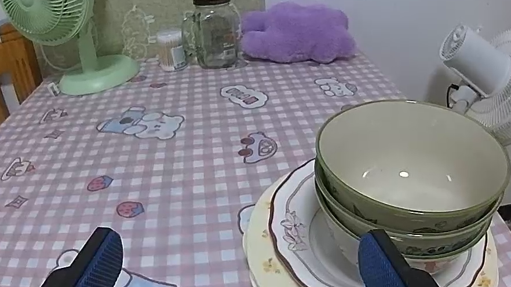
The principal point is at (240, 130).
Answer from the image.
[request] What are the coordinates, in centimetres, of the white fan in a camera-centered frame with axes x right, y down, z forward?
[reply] (56.6, -13.5, 59.0)
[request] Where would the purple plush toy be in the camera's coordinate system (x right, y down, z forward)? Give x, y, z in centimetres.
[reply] (9.6, -20.4, 66.8)
